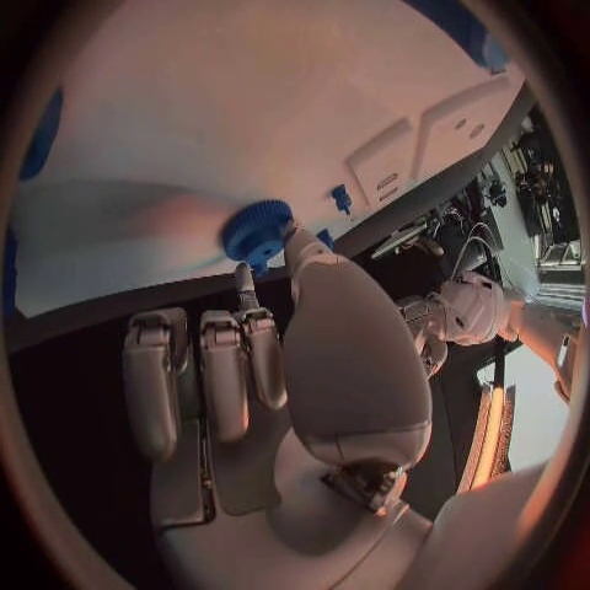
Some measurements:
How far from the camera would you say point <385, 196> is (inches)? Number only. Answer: 6.5
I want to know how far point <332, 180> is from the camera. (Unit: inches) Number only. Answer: 4.6
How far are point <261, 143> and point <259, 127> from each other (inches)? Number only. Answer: 0.3
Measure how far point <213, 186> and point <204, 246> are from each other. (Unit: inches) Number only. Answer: 2.2
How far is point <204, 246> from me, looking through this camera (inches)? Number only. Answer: 4.7
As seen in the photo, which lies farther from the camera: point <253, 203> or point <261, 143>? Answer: point <253, 203>
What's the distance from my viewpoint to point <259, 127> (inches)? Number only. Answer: 2.2
